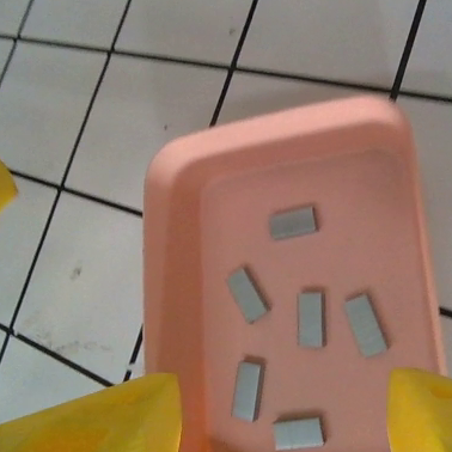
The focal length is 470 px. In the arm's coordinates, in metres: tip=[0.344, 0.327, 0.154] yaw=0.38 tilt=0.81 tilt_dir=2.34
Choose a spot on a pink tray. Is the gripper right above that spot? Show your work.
Pink tray: at (295, 169)
Spot straight below the gripper: (390, 368)
Offset right in the picture ≈ -0.041 m
Offset up in the picture ≈ 0.102 m
Picture right, in the arm's axes = (cos(yaw), sin(yaw)) = (cos(0.38), sin(0.38)) = (0.929, 0.371)
Picture up, in the arm's axes = (-sin(yaw), cos(yaw)) = (-0.371, 0.929)
Move = offset right * picture right + offset up * picture up = -0.041 * (0.929, 0.371) + 0.102 * (-0.371, 0.929) = (-0.076, 0.080) m
Goal = tip + move = (0.344, 0.327) + (-0.076, 0.080) = (0.268, 0.407) m
Distance to move = sqrt((-0.076)^2 + 0.080^2) = 0.110 m
Lined up (within 0.02 m)? 0.110 >= 0.02, so no
